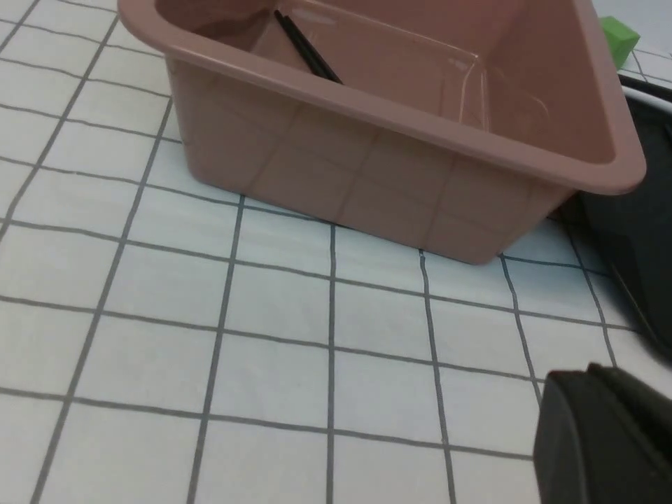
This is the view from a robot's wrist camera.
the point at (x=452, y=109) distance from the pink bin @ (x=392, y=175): 19 cm
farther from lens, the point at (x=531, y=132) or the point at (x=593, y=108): The point at (x=531, y=132)
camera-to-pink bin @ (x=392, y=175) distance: 28 cm
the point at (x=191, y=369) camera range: 25 cm
